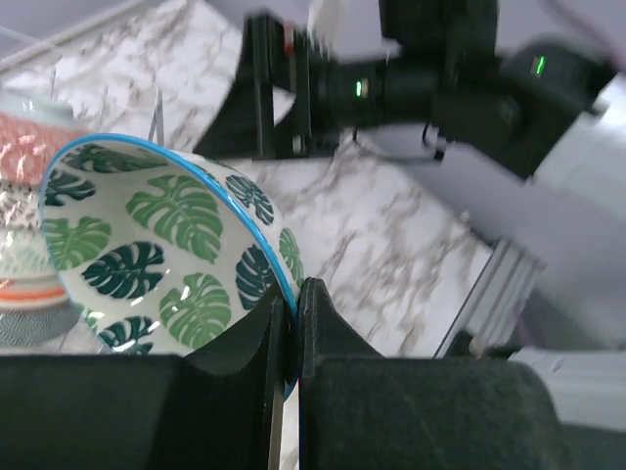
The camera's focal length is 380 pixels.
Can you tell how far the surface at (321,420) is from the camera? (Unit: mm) around 31 mm
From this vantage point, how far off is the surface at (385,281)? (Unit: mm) around 581 mm
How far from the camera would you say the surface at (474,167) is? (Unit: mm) around 629 mm
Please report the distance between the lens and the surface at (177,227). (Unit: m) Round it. around 0.18 m
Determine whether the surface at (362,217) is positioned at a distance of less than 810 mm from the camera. yep
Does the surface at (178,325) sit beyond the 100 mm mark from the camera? yep
